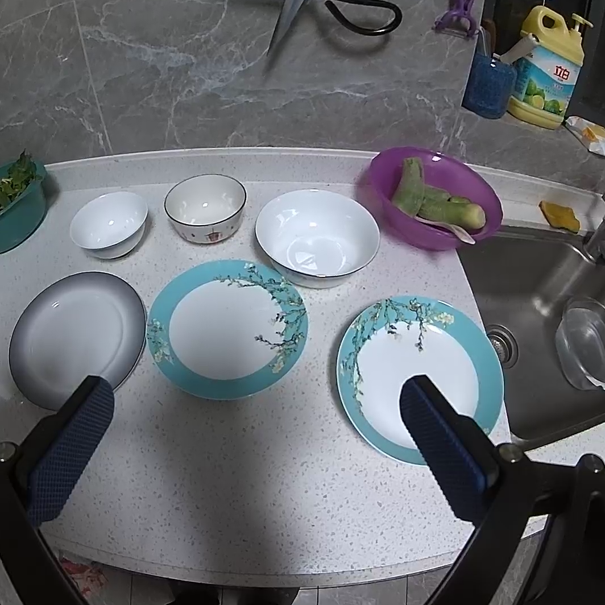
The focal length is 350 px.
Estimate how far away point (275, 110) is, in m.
0.50
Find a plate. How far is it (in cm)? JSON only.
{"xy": [227, 326], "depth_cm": 41.0}
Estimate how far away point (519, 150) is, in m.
0.50
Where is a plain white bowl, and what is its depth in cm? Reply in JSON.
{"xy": [107, 226], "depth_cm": 50.3}
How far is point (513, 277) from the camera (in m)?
0.64
